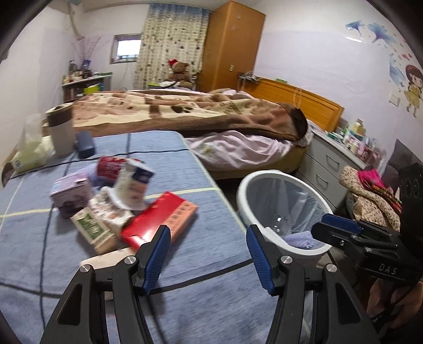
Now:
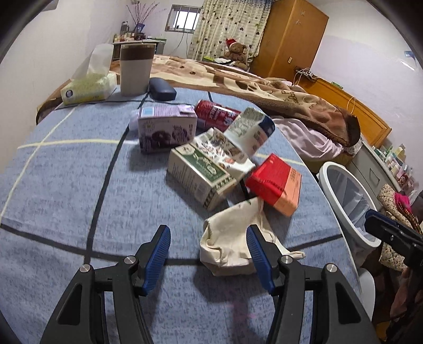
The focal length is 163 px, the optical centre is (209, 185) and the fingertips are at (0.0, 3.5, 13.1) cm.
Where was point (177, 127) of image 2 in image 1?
[75, 195]
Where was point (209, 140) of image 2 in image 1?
[103, 199]
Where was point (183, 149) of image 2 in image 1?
[78, 215]
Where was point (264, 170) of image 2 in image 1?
[142, 217]
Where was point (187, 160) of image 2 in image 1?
[79, 224]
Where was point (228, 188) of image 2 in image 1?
[106, 242]
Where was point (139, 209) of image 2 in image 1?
[63, 262]
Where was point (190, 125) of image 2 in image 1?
[84, 192]
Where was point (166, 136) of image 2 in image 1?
[72, 204]
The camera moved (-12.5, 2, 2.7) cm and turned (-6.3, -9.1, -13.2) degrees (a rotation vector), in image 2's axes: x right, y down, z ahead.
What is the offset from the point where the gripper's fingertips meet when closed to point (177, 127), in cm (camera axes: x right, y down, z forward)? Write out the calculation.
Match in image 1: (75, 195)
Lens distortion: too large to triangulate
Estimated depth ≈ 18.0 cm
Right of the camera ≈ -3.8 cm
Down from the camera ≈ -6.9 cm
Offset = (right, down, depth) - fingertips = (-3.8, -6.9, 18.0) - (0.0, 3.5, 13.1) = (-3.8, -10.4, 4.9) cm
Between the fingers? no
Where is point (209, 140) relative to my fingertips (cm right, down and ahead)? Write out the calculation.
Match in image 1: (103, 199)
Lens distortion: too large to triangulate
Estimated depth ≈ 20.3 cm
Right of the camera = (x - centre x) · depth / focal length = (209 - 209) · 20.3 / 163 = 0.0 cm
Down from the camera = (y - centre y) · depth / focal length = (140 - 185) · 20.3 / 163 = -5.6 cm
Offset = (right, down, depth) - fingertips = (0.0, -5.6, 20.3) - (0.0, 3.5, 13.1) = (0.0, -9.1, 7.2) cm
Between the fingers? no
